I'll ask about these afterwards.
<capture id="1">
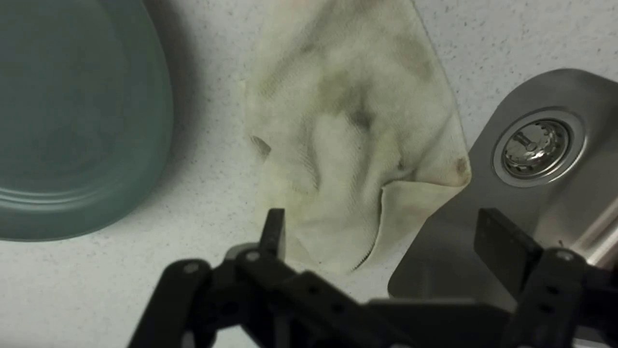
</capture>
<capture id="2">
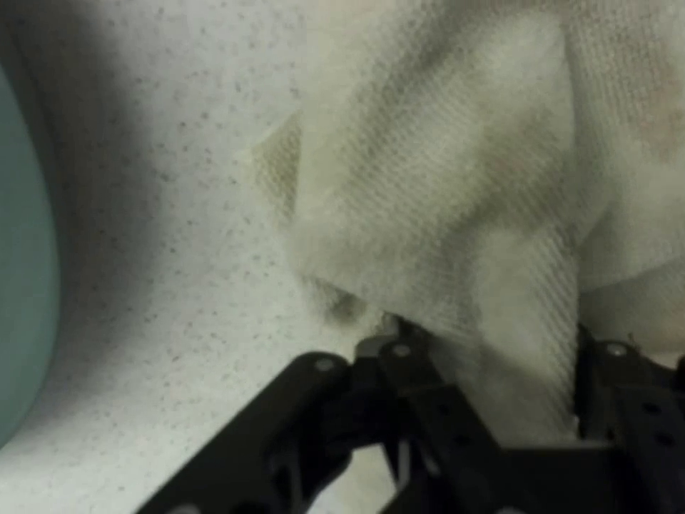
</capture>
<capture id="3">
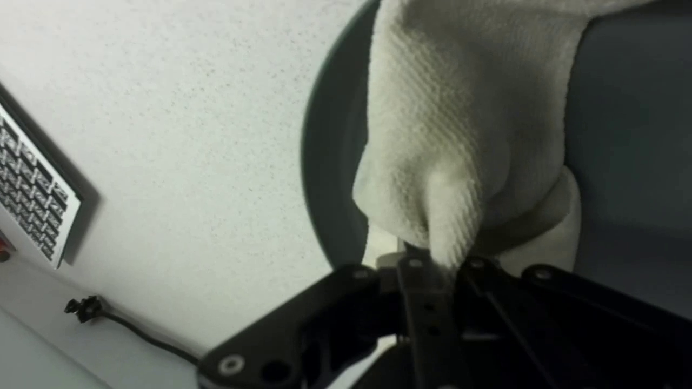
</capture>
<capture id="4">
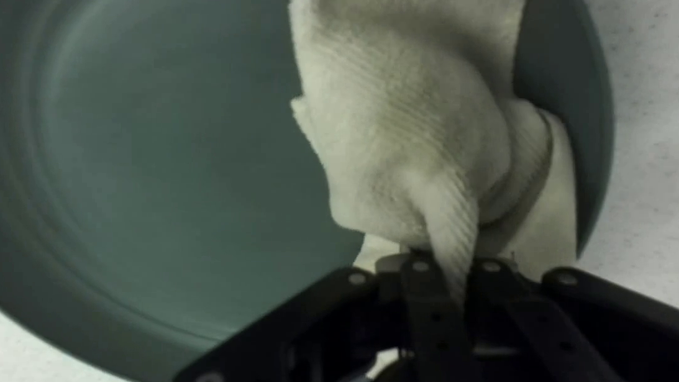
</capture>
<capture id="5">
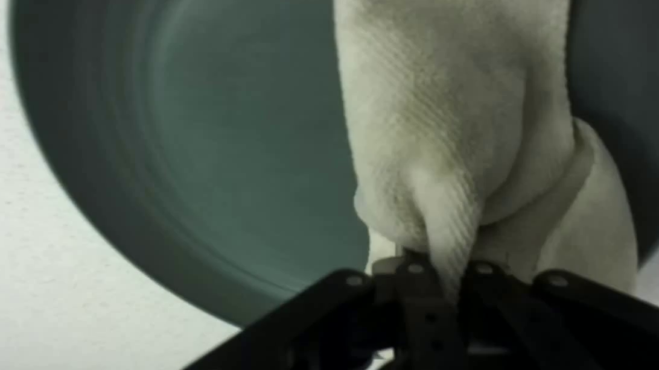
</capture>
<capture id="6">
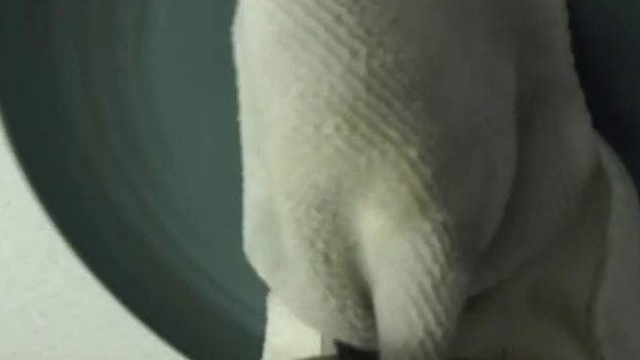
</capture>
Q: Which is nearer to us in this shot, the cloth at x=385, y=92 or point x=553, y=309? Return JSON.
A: {"estimate": "cloth at x=385, y=92"}
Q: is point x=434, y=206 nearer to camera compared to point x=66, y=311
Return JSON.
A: {"estimate": true}
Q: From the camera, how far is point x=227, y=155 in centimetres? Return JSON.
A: {"estimate_cm": 24.5}
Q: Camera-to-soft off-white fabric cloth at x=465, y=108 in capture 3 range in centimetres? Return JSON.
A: {"estimate_cm": 13.4}
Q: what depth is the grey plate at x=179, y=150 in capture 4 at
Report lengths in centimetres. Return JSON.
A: {"estimate_cm": 18.9}
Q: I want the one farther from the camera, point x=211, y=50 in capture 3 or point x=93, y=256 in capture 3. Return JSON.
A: {"estimate": "point x=93, y=256 in capture 3"}
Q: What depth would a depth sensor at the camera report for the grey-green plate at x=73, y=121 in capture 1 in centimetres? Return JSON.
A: {"estimate_cm": 24.8}
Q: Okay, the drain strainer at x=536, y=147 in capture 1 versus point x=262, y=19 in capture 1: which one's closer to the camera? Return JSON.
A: {"estimate": "point x=262, y=19 in capture 1"}
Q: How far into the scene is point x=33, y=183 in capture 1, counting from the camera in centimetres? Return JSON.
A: {"estimate_cm": 26.3}
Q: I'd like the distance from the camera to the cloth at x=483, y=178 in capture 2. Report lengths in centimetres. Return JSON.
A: {"estimate_cm": 13.2}
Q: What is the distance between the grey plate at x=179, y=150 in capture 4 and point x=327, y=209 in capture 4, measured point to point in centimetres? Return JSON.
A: {"estimate_cm": 6.7}
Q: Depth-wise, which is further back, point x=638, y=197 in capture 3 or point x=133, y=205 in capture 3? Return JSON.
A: {"estimate": "point x=133, y=205 in capture 3"}
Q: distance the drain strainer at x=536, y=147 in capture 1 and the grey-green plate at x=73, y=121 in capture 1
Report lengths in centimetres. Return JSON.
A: {"estimate_cm": 50.5}
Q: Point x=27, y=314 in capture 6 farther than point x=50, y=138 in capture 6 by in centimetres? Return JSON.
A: {"estimate_cm": 12.5}
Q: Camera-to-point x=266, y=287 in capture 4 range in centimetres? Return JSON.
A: {"estimate_cm": 23.0}
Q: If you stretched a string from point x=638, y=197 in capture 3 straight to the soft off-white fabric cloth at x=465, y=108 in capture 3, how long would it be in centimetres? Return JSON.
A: {"estimate_cm": 8.8}
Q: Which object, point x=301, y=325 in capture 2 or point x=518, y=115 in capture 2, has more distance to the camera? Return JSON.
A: {"estimate": "point x=301, y=325 in capture 2"}
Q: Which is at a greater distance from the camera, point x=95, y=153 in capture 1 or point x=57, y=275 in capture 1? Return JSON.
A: {"estimate": "point x=57, y=275 in capture 1"}
